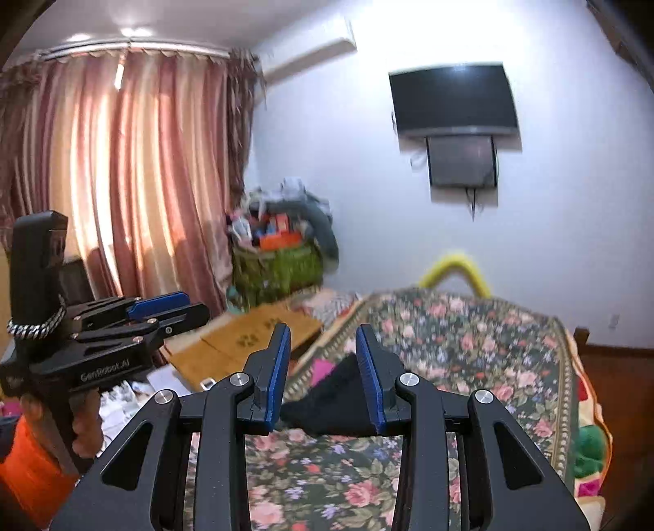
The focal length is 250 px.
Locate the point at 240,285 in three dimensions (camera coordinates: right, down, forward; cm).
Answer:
(-62.5, 11.2, 191.5)

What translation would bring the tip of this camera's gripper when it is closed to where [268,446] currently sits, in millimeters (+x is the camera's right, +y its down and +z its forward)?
(-106, 321, 287)

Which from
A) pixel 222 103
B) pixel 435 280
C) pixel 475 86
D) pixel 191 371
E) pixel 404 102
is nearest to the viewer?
pixel 191 371

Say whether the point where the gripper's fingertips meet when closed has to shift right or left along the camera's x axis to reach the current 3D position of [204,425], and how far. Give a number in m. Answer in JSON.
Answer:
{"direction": "left", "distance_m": 0.033}

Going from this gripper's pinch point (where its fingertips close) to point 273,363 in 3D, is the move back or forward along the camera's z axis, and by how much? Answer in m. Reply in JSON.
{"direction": "back", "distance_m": 0.043}

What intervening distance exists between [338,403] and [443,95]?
1.530 meters

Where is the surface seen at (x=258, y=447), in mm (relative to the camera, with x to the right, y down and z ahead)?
(-125, 359, 409)

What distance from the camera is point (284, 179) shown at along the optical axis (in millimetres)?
1946

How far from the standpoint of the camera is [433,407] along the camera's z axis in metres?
0.062

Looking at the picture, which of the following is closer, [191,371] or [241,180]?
[191,371]

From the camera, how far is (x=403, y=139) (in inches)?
52.73

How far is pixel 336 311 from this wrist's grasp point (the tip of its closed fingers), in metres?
0.952

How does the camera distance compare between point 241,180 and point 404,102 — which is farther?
point 241,180

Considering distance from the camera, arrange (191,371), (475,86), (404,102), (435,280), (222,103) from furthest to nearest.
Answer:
(222,103), (435,280), (404,102), (475,86), (191,371)

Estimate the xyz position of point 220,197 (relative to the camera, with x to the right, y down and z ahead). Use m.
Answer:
(-0.786, -0.587, 1.832)

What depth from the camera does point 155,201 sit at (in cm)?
135.9

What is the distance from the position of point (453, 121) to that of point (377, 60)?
0.696 m

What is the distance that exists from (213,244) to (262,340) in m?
1.208

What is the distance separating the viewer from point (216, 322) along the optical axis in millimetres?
1274

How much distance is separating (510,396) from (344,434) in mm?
389

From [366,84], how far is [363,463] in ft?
6.149

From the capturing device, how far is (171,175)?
56.52 inches

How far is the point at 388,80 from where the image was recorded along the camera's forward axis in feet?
4.045

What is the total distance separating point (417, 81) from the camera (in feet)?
3.561

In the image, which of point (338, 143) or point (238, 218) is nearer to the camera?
point (338, 143)

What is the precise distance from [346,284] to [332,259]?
0.219 m

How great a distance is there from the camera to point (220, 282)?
1766 millimetres
